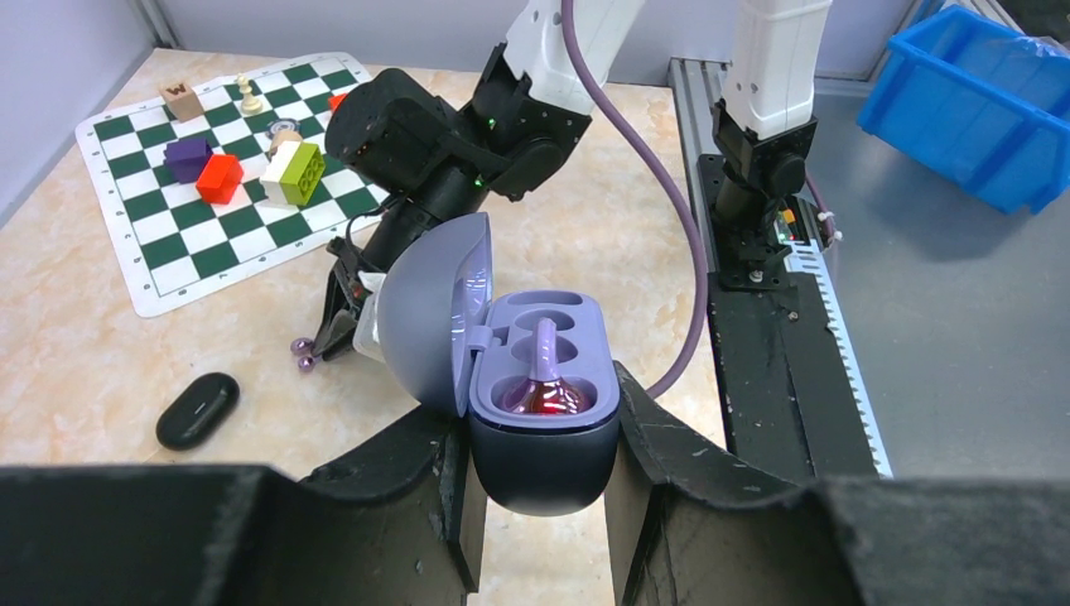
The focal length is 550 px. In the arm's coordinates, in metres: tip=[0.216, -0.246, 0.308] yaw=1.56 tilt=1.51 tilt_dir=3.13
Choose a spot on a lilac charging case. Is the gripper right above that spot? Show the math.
Lilac charging case: pixel (454, 335)
Where the gripper would land: (543, 373)
Gap right in the picture ≈ -0.015 m
Gap up in the picture ≈ -0.022 m (measured in the arm's xy plane; from this camera angle, the point appears above the landing spot)
Picture right, in the arm's axes = (cos(yaw), sin(yaw)) = (cos(1.56), sin(1.56)) = (0.011, 1.000)
Picture up, in the arm's axes = (-sin(yaw), cos(yaw)) = (-1.000, 0.011)
Move = gap right × picture right + gap up × picture up = -0.015 × (0.011, 1.000) + (-0.022) × (-1.000, 0.011) = (0.022, -0.015) m
New position = tip + move = (0.216, -0.246) + (0.022, -0.015) = (0.238, -0.261) m
Distance to move = √(0.022² + (-0.015)²) = 0.027 m
Lined up (within 0.02 m)? 0.027 ≥ 0.02, so no
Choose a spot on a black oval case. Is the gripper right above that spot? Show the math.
Black oval case: pixel (191, 419)
Where the gripper would land: (543, 373)
Gap right in the picture ≈ -0.268 m
Gap up in the picture ≈ 0.100 m (measured in the arm's xy plane; from this camera angle, the point appears below the landing spot)
Picture right, in the arm's axes = (cos(yaw), sin(yaw)) = (cos(1.56), sin(1.56)) = (0.011, 1.000)
Picture up, in the arm's axes = (-sin(yaw), cos(yaw)) = (-1.000, 0.011)
Move = gap right × picture right + gap up × picture up = -0.268 × (0.011, 1.000) + 0.100 × (-1.000, 0.011) = (-0.103, -0.267) m
New position = tip + move = (0.216, -0.246) + (-0.103, -0.267) = (0.113, -0.513) m
Distance to move = √((-0.103)² + (-0.267)²) = 0.286 m
Lined up (within 0.02 m)? 0.286 ≥ 0.02, so no
